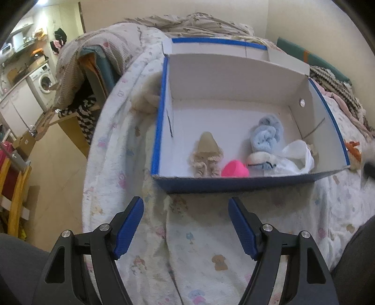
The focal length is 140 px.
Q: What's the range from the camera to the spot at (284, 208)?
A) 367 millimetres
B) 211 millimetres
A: B) 211 millimetres
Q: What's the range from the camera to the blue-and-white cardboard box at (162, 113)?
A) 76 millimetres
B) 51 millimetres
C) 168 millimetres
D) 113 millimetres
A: C) 168 millimetres
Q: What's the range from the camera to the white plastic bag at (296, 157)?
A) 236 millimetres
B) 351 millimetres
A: A) 236 millimetres
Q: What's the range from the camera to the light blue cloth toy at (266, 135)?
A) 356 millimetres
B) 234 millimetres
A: B) 234 millimetres
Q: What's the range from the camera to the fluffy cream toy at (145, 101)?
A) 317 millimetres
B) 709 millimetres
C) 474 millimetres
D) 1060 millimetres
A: A) 317 millimetres
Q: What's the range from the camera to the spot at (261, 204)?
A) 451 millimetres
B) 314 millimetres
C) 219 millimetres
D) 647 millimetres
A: C) 219 millimetres
